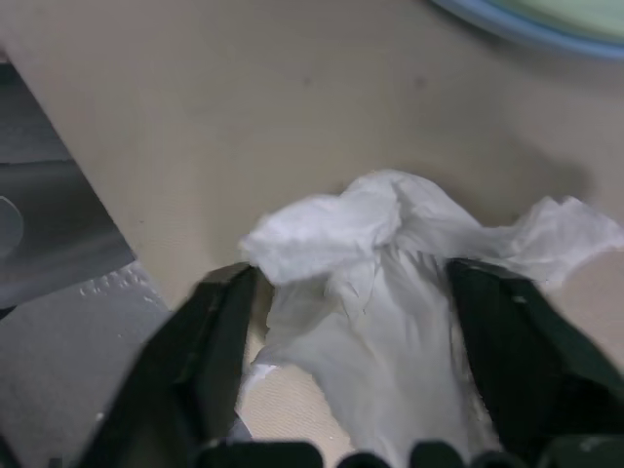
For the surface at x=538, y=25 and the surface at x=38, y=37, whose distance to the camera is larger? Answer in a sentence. My answer is the surface at x=38, y=37.
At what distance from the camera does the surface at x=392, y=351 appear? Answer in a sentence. I'd say 92mm.
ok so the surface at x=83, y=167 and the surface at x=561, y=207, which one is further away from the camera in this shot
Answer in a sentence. That's the surface at x=83, y=167.
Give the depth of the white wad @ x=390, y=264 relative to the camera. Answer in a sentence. That's 95mm.
